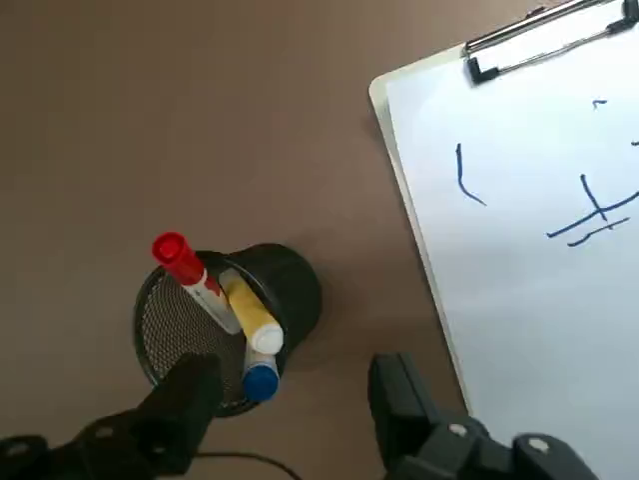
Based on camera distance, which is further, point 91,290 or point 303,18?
point 91,290

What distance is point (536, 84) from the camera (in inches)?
9.45

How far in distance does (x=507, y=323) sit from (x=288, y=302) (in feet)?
0.492

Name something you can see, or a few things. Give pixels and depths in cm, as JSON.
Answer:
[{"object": "blue pen", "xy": [262, 379], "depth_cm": 16.2}]

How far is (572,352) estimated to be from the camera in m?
0.249

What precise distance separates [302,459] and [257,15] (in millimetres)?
335

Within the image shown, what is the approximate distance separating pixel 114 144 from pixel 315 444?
28.6cm

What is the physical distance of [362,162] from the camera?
0.886ft

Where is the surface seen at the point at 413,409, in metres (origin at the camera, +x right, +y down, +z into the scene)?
(0.024, 0.044, 0.102)

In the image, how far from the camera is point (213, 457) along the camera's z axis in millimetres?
316

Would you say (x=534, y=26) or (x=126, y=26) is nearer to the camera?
(x=534, y=26)

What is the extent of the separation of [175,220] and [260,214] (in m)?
0.072

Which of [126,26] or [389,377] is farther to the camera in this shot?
[126,26]

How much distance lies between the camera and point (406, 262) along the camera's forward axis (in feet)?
0.883

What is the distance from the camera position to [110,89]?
308 millimetres

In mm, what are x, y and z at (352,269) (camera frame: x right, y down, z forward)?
(22, 18, 278)

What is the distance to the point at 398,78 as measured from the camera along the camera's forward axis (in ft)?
0.851

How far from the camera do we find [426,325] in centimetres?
27.0
